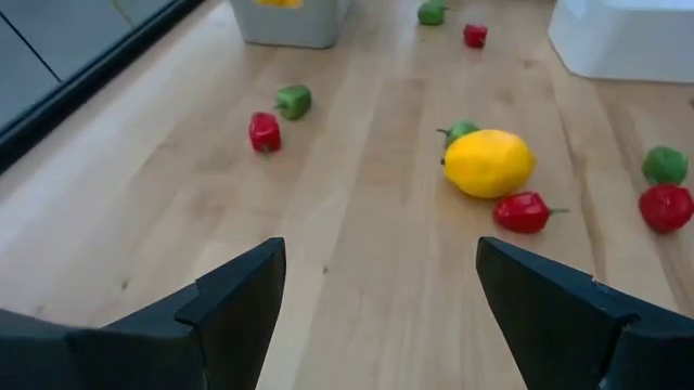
If a tool sits on the left side of the small red toy pepper at (522,211) in the camera's view and pushes it sideways, will the small red toy pepper at (522,211) move away from the gripper? Yes
Turn this photo upside down. Is the gripper then to the left or right of the yellow fruit at (488,158)? Right
Quick one: tapping the green pepper at (293,98) to move it nearer the small red toy pepper at (522,211). left or right side, as seen in the image? Left
Would the left-right distance between the green pepper at (293,98) and the yellow fruit at (488,158) start shrinking if the green pepper at (293,98) rolled toward the right of the picture? Yes
Reading the picture downward from its upper edge, which comes last, the green pepper at (293,98) or the small red toy pepper at (522,211)? The small red toy pepper
